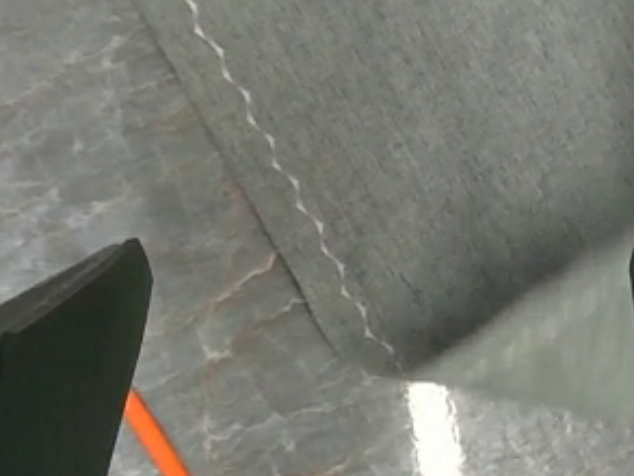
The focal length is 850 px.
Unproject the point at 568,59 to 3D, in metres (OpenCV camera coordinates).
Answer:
(0.128, -0.091, 0.418)

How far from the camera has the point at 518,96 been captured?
412 mm

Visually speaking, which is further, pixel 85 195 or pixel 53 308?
pixel 85 195

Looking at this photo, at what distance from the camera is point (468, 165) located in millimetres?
406

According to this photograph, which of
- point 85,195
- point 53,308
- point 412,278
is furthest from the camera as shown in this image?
point 412,278

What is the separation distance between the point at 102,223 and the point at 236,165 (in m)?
0.062

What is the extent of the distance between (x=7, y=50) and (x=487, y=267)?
0.237 meters

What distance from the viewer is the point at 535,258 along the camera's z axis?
0.412 meters

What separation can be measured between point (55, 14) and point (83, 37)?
0.015 metres

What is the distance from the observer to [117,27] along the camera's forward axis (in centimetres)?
37.7

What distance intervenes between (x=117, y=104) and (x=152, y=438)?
143 mm

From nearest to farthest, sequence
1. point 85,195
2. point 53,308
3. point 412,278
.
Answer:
point 53,308 < point 85,195 < point 412,278

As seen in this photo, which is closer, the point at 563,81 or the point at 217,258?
the point at 217,258

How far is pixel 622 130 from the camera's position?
42.2cm

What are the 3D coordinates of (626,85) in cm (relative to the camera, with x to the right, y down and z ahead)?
(16.1, -7.9, 42.4)

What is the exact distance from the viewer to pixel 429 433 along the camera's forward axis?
1.313ft

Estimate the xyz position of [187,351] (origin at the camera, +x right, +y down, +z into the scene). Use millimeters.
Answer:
(-55, 48, 381)

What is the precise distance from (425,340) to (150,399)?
0.125 m

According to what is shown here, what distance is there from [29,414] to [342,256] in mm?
289

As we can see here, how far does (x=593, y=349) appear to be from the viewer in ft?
1.367

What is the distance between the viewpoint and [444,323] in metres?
0.402

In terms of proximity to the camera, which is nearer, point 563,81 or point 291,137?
point 291,137

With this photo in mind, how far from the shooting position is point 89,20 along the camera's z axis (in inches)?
14.75
